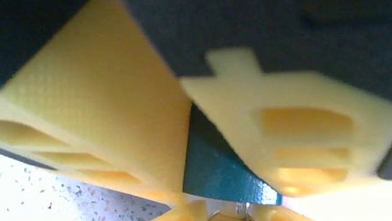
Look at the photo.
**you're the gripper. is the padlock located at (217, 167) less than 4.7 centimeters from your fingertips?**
yes

